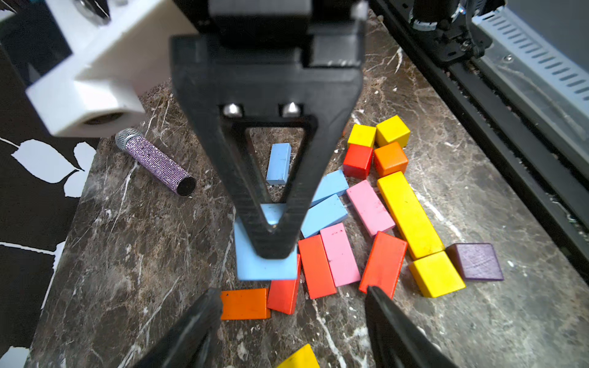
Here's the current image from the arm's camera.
Which of pixel <251, 293> or pixel <79, 50> is the shorter distance from the camera?
Pixel <79, 50>

dist pixel <209, 72> to pixel <79, 50>? Roughly is fine.
6 cm

Distance of pixel <332, 64> from camera < 3 cm? Answer yes or no.
No

Less than 30 cm between the lens and pixel <363, 171>? Answer yes or no.
Yes

Is the gap between the camera and pixel <99, 355> smaller than 60 cm? Answer yes or no.
Yes

How much distance lies between pixel <363, 171> and pixel <442, 56>, point to point? Roughly is fine.
22 cm

Which object, pixel <442, 56> or pixel <209, 72>, has more distance to the camera?
Pixel <442, 56>

